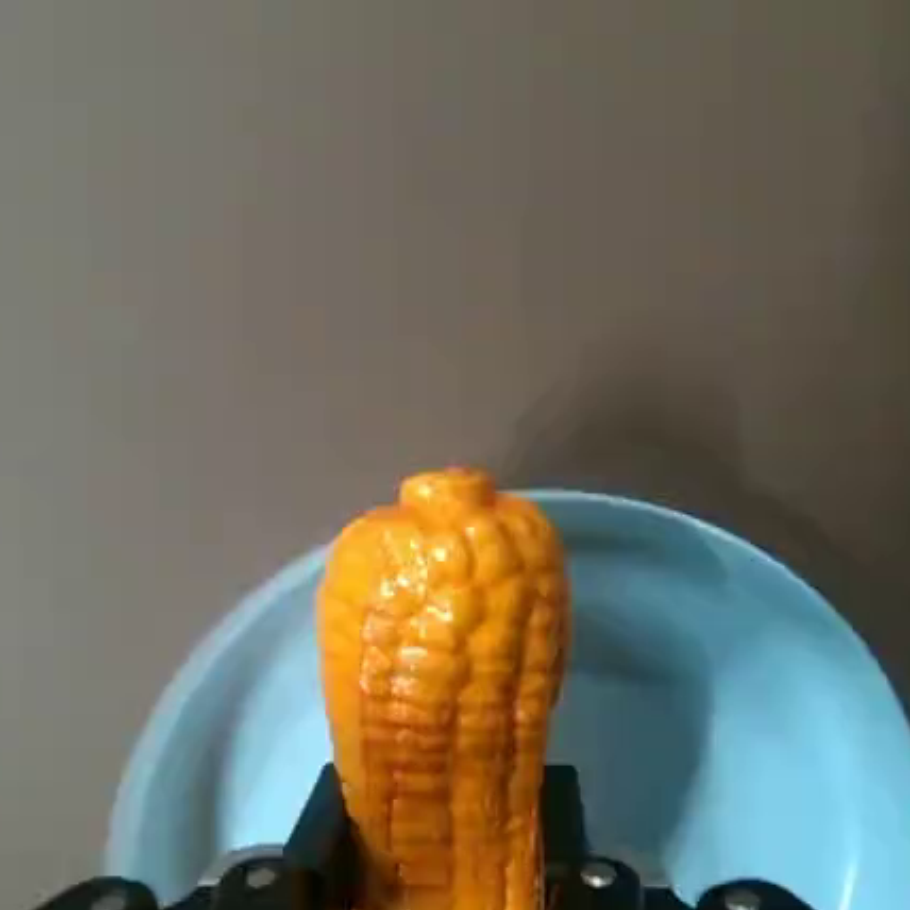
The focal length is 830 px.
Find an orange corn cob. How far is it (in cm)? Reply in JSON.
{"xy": [441, 600], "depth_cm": 12.3}
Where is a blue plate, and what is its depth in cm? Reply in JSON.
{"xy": [734, 728], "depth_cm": 19.7}
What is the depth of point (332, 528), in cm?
18.7
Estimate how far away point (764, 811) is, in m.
0.20
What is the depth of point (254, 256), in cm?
17.9
